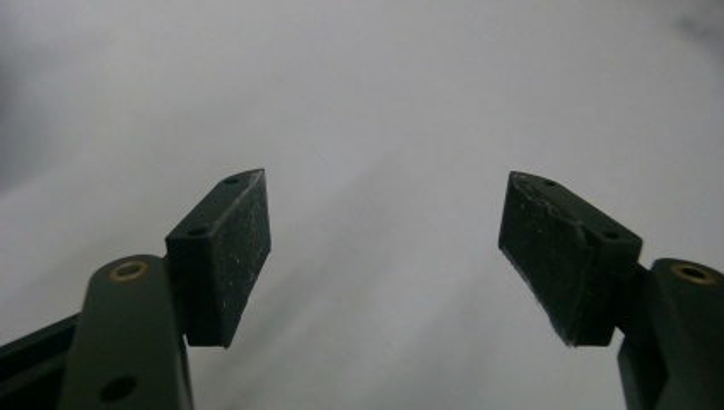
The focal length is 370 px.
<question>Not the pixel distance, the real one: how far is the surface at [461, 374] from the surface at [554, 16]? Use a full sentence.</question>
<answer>The surface at [461, 374] and the surface at [554, 16] sit about 25.7 centimeters from each other.</answer>
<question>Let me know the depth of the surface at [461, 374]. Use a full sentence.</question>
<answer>The distance from the camera to the surface at [461, 374] comes out to 14.6 centimeters.</answer>
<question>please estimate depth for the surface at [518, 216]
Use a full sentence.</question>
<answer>From the viewpoint of this photo, the surface at [518, 216] is 10.0 centimeters away.</answer>
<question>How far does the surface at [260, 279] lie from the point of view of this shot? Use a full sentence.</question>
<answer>The z-distance from the camera to the surface at [260, 279] is 14.7 centimeters.</answer>
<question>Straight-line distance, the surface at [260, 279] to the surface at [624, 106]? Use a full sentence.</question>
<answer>Taking depth into account, the surface at [260, 279] and the surface at [624, 106] are 24.8 centimeters apart.</answer>
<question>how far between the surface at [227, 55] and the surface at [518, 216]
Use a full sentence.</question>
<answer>As the crow flies, the surface at [227, 55] to the surface at [518, 216] is 16.8 centimeters.</answer>
